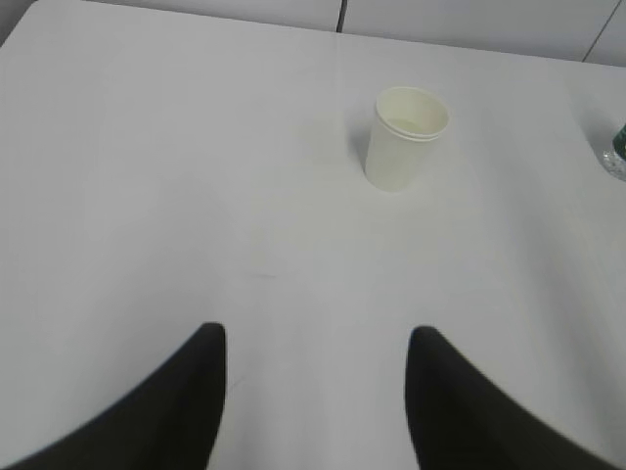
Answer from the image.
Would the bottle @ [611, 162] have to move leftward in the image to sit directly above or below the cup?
yes
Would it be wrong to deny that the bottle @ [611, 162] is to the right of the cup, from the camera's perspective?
yes
